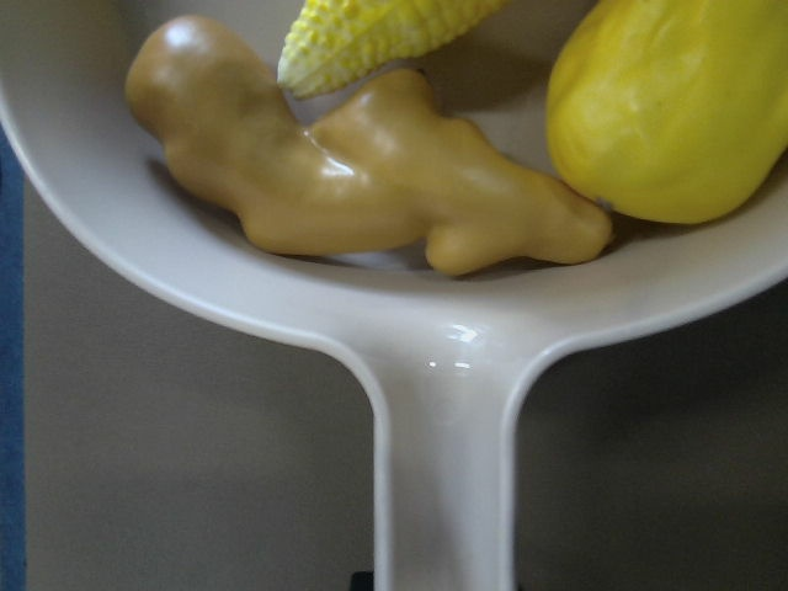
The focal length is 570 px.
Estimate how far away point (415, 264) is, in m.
0.169
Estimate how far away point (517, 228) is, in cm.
14.2
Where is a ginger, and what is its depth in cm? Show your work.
Position in the image: (387, 172)
Endpoints: (131, 107), (609, 230)
Span in pixels = √((609 - 131)² + (230 - 107)²) = 494 px
Real span ≈ 12.3 cm
Distance = focal length × real span / span in pixels = 570 × 12.3 / 494 = 14.2 cm
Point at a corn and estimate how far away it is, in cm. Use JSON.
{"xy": [337, 40], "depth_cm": 14.2}
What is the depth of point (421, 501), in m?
0.119
